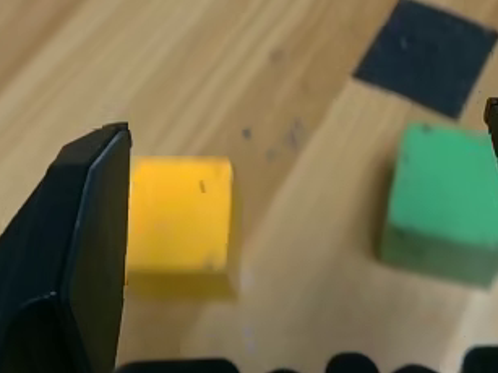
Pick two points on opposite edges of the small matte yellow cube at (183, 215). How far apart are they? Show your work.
Actual size ≈ 4.9 cm
Opposite edges: (183, 156), (183, 297)
Apparent size = 297 − 156 = 141 px
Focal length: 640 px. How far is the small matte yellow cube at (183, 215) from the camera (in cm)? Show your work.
Depth = focal length × actual size ÷ apparent size = 640 × 4.9 ÷ 141 = 22.2 cm
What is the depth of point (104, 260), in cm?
9.9
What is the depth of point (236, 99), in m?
0.283
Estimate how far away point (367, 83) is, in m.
0.281
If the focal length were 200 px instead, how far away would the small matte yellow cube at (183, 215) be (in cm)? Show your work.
Depth = focal length × actual size ÷ apparent size = 200 × 4.9 ÷ 141 = 7.0 cm
